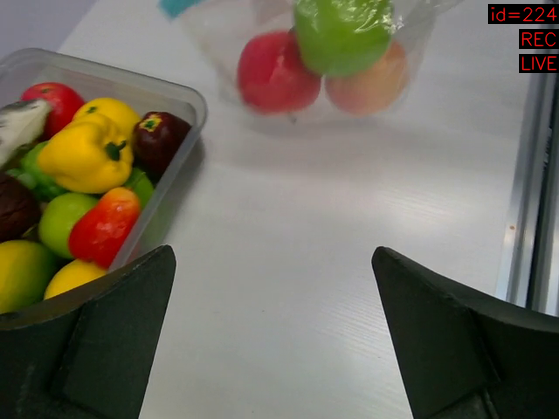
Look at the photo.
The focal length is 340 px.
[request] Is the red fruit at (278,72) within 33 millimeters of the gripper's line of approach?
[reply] yes
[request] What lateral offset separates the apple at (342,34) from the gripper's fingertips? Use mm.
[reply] It comes to 47 millimeters to the right.
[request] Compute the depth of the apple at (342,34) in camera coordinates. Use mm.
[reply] Approximately 254 millimeters.
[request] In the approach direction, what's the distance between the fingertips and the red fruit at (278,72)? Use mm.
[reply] Estimated 207 millimeters.
